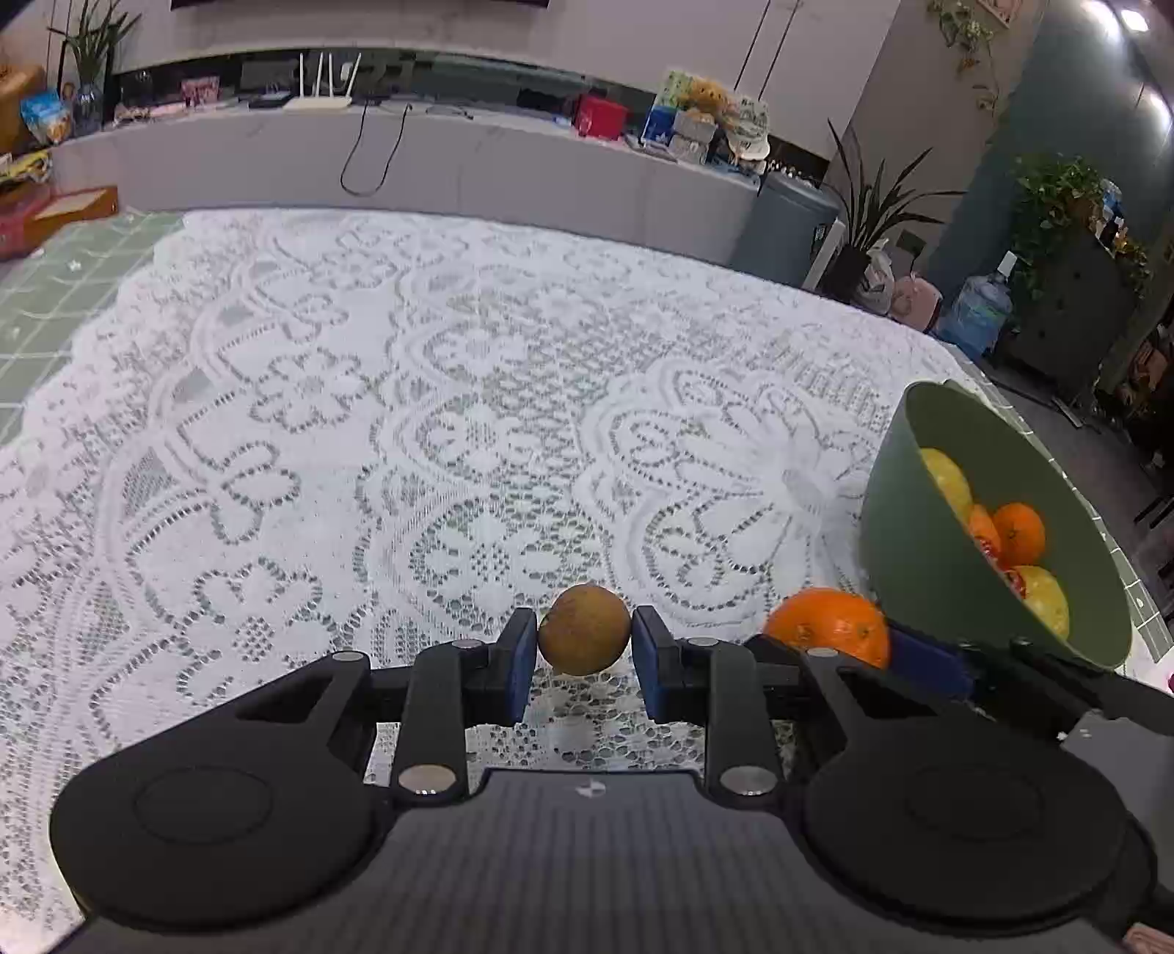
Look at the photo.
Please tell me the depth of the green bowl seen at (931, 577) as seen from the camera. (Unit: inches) About 7.8 inches from the camera.
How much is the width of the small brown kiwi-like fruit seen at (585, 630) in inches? 0.9 inches
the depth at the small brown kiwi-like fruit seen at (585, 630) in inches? 5.6 inches or so.
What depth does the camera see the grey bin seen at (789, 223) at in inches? It's 55.5 inches away.
